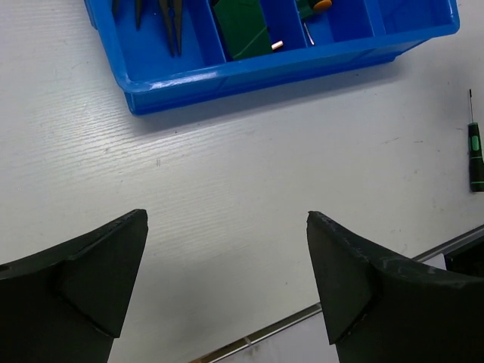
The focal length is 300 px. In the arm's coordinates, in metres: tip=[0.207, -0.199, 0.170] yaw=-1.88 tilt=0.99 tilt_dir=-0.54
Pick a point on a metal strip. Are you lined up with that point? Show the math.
Metal strip: pixel (302, 313)
Going straight down, the gripper lands at: (179, 211)
Gap right in the picture ≈ 0.139 m
Gap up in the picture ≈ -0.117 m
Picture right, in the arm's axes = (cos(yaw), sin(yaw)) = (cos(-1.88), sin(-1.88)) = (-0.304, -0.953)
Picture up, in the arm's axes = (-sin(yaw), cos(yaw)) = (0.953, -0.304)
Move = gap right × picture right + gap up × picture up = 0.139 × (-0.304, -0.953) + (-0.117) × (0.953, -0.304) = (-0.154, -0.097) m
New position = tip + move = (0.207, -0.199) + (-0.154, -0.097) = (0.053, -0.296) m
Length of the move = √((-0.154)² + (-0.097)²) = 0.182 m
Lined up (within 0.02 m)? 0.182 ≥ 0.02, so no
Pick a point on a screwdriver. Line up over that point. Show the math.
Screwdriver: pixel (474, 155)
Going straight down, the gripper lands at: (179, 211)
Gap right in the picture ≈ 0.404 m
Gap up in the picture ≈ 0.075 m
Picture right, in the arm's axes = (cos(yaw), sin(yaw)) = (cos(-1.88), sin(-1.88)) = (-0.304, -0.953)
Picture up, in the arm's axes = (-sin(yaw), cos(yaw)) = (0.953, -0.304)
Move = gap right × picture right + gap up × picture up = 0.404 × (-0.304, -0.953) + 0.075 × (0.953, -0.304) = (-0.051, -0.408) m
New position = tip + move = (0.207, -0.199) + (-0.051, -0.408) = (0.156, -0.607) m
Length of the move = √((-0.051)² + (-0.408)²) = 0.411 m
Lined up to begin with (within 0.02 m)? 0.411 ≥ 0.02, so no
